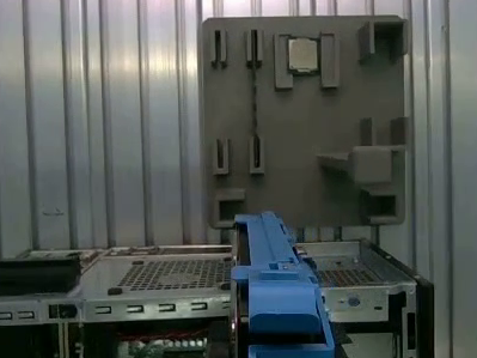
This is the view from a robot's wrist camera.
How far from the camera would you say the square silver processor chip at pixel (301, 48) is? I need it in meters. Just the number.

0.478

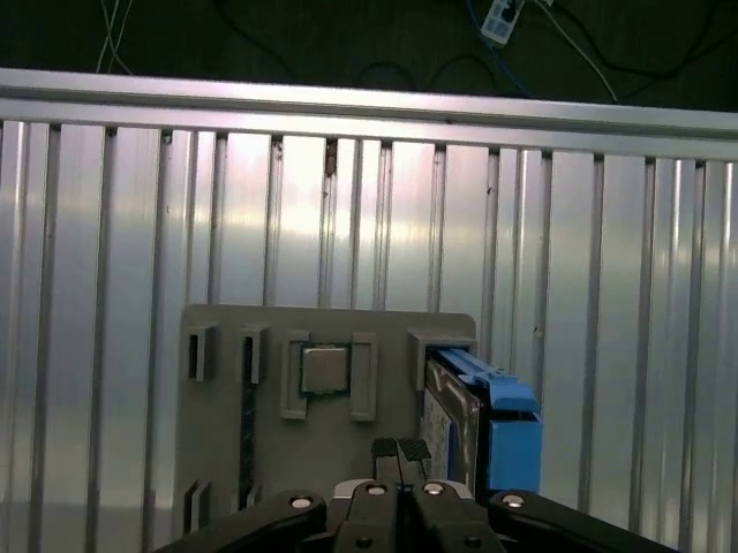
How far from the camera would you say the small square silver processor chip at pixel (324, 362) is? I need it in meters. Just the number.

0.313

